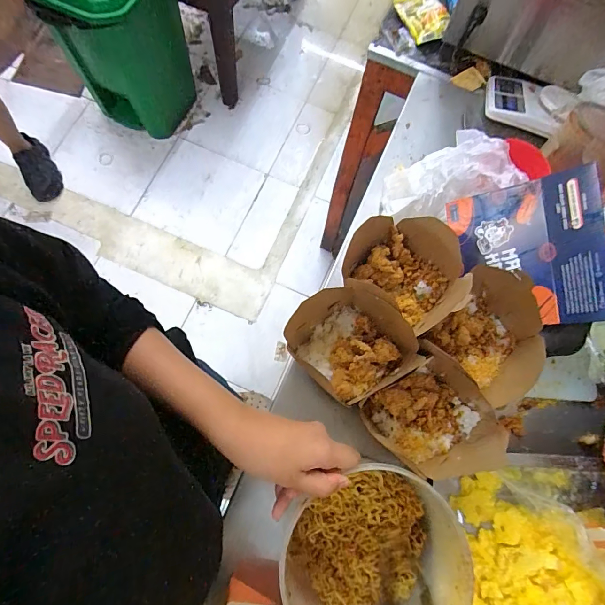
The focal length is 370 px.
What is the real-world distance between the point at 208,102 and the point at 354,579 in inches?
72.61

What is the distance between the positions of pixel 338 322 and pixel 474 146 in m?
0.320

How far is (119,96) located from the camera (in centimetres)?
149.9

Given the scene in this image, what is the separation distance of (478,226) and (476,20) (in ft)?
1.192

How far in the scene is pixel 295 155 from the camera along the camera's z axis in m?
1.627

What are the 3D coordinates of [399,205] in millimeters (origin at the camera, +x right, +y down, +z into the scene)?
(131, -132, 508)

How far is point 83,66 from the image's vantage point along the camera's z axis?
4.541 ft

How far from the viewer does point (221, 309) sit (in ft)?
4.592

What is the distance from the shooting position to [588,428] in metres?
0.484

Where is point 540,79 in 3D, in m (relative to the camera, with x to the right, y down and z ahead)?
(0.409, -0.383, 0.650)

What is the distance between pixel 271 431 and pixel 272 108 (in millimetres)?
1709

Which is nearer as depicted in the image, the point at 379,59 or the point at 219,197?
the point at 379,59

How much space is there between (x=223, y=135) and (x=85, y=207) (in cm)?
65.2

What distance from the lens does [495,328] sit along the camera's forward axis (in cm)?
45.0

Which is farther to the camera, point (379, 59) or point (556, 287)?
point (379, 59)

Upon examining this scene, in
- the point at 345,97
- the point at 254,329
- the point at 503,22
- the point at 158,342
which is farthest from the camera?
the point at 345,97

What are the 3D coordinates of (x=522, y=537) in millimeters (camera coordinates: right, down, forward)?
(254, 273, 421)

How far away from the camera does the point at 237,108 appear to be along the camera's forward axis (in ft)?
5.471

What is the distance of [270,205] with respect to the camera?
1.544 meters

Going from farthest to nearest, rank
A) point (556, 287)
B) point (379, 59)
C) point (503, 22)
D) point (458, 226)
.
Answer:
point (379, 59) → point (503, 22) → point (458, 226) → point (556, 287)

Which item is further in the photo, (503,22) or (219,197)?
(219,197)

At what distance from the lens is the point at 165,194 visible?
1.521 metres

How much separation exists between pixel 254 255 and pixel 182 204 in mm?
360
